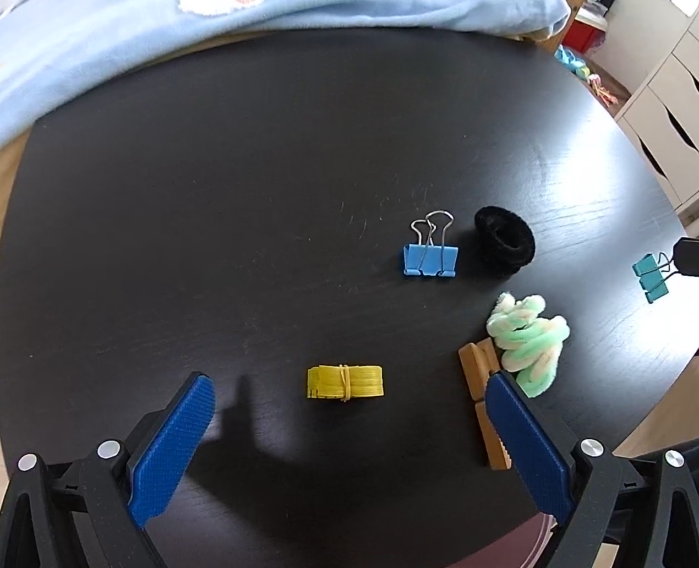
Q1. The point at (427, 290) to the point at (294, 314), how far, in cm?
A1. 6.5 centimeters

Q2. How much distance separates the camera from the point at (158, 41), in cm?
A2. 20.1 centimeters

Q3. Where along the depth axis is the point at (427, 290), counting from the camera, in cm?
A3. 16.1 centimeters

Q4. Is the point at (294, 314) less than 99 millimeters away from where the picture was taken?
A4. No

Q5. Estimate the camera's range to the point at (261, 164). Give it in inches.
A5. 7.1 inches

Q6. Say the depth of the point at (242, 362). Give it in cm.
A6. 13.9 centimeters

